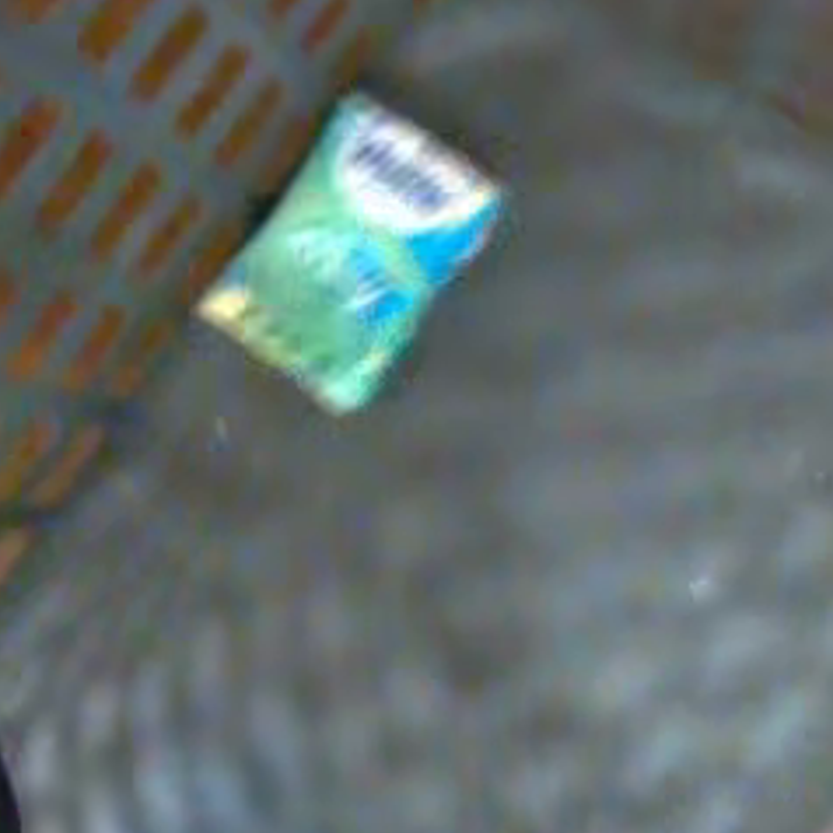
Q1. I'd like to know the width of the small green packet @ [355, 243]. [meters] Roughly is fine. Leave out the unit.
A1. 0.05

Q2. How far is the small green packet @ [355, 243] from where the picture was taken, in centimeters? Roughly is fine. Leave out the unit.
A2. 31

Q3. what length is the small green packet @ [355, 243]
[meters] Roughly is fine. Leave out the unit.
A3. 0.08

